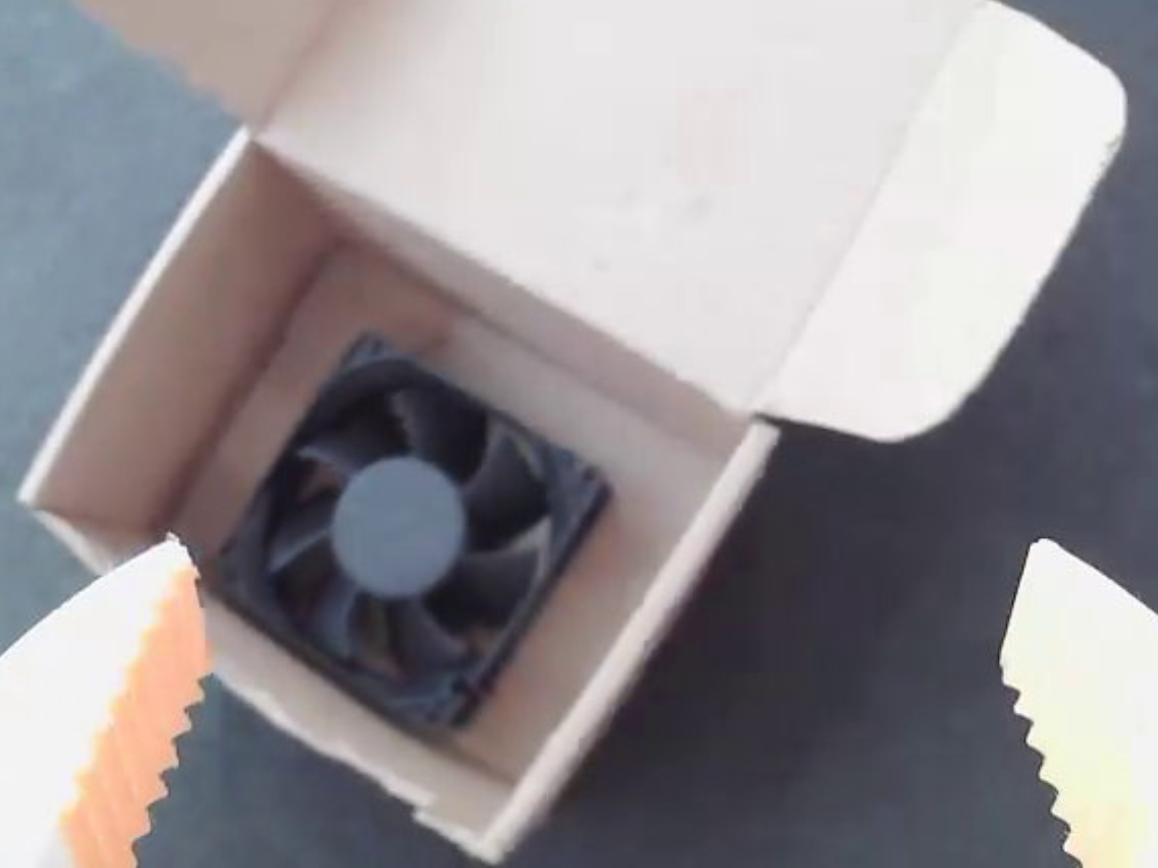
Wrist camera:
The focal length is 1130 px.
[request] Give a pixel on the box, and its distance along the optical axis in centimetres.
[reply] <541, 299>, 28.4 cm
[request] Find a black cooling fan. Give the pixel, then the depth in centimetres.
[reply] <411, 529>, 33.1 cm
